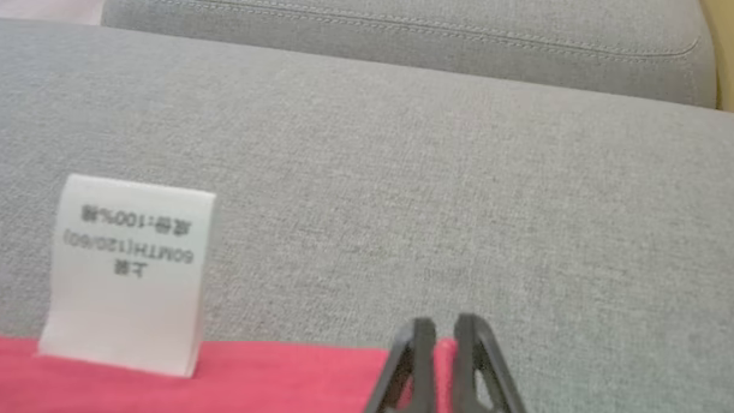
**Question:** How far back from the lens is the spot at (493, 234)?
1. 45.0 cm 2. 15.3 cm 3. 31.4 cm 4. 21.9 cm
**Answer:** 4.

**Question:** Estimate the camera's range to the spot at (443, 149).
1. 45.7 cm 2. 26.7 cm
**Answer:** 2.

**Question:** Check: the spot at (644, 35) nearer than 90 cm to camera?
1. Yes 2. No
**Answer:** 1.

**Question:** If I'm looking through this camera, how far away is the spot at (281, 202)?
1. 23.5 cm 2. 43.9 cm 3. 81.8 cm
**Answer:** 1.

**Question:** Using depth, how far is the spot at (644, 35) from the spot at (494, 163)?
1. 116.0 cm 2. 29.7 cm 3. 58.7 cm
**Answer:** 2.

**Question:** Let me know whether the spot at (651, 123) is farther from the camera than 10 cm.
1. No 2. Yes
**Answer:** 2.

